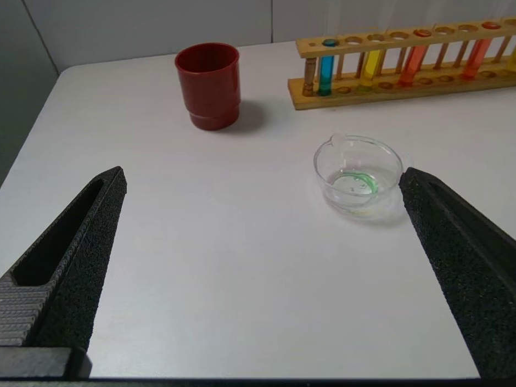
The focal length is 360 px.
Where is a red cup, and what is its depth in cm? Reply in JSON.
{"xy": [207, 61], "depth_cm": 48.4}
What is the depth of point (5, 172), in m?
0.88
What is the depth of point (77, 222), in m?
0.10
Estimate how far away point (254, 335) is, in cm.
29.6
